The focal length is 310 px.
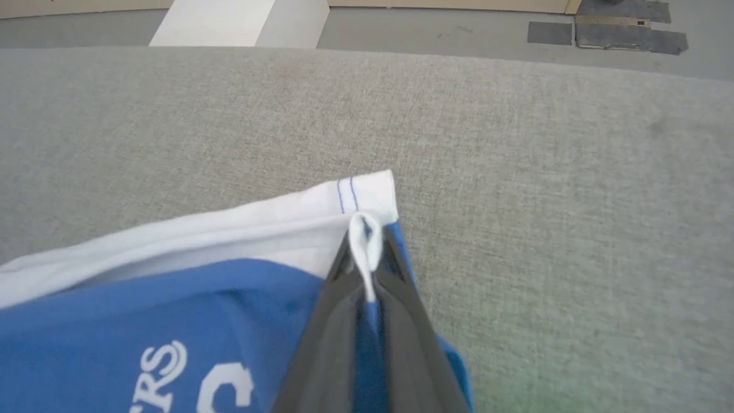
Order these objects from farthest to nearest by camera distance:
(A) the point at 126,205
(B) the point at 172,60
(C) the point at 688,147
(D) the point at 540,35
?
(D) the point at 540,35 > (B) the point at 172,60 > (A) the point at 126,205 > (C) the point at 688,147

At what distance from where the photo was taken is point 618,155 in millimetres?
105

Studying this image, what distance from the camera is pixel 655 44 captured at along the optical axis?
0.506 m

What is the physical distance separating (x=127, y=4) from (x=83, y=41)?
0.640 ft

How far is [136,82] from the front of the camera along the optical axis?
164mm

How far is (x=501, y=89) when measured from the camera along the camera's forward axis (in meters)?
0.126

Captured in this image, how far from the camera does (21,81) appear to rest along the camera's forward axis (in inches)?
7.49

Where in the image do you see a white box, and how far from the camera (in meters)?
(244, 11), 0.480 meters

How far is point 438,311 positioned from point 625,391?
0.164ft

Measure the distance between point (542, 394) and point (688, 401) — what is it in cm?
3.6

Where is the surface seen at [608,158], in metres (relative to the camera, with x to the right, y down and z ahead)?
(0.081, -0.016, 0.105)

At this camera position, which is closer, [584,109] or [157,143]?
[584,109]

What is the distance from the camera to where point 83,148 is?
0.147 metres

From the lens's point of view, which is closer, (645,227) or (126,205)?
(645,227)

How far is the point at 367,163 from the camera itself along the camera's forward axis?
0.385 ft

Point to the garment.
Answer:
[144,307]

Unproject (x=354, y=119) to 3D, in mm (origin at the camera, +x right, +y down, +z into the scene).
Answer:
(-5, -36, 129)

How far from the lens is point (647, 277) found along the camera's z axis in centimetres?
8.8

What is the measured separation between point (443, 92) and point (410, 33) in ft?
1.822
